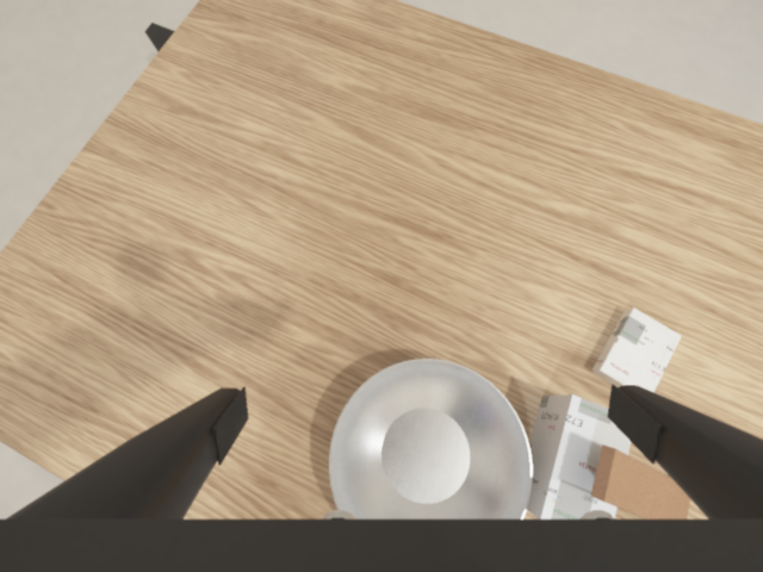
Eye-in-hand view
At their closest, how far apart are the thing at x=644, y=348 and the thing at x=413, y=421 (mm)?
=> 115
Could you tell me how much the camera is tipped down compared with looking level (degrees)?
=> 74
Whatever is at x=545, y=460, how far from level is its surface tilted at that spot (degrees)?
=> 90
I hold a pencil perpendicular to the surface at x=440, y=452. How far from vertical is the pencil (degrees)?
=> 0
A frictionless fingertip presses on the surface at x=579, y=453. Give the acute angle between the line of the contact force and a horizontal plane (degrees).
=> 90
